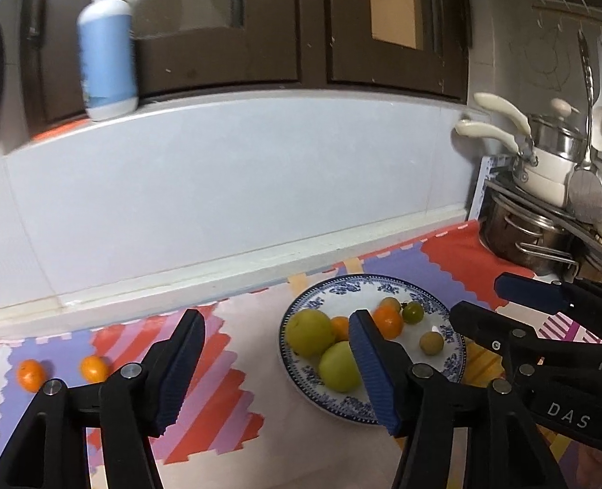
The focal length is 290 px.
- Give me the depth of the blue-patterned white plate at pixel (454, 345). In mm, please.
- 287mm
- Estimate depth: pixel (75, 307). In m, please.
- 0.272m
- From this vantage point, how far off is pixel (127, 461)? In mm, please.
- 41mm
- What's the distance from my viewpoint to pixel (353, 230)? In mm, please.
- 419mm
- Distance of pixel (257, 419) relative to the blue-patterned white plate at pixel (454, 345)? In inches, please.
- 9.0in
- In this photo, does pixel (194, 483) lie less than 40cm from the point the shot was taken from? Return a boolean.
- True
